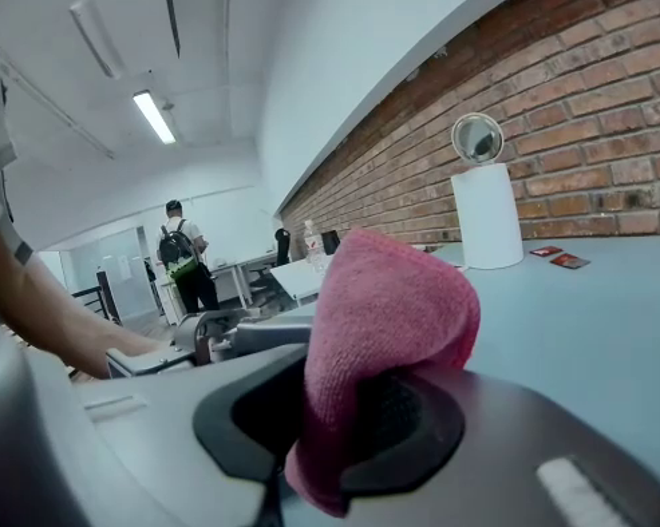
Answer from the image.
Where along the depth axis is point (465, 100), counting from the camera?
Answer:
The depth of point (465, 100) is 45.5 centimetres.
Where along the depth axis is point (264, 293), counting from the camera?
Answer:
The depth of point (264, 293) is 356.6 centimetres.
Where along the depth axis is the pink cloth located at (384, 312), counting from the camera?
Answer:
The depth of the pink cloth located at (384, 312) is 8.2 centimetres.
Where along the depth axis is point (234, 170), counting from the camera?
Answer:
The depth of point (234, 170) is 349.0 centimetres.
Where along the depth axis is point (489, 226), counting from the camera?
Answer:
The depth of point (489, 226) is 34.6 centimetres.
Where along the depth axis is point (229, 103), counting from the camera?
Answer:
The depth of point (229, 103) is 232.1 centimetres.
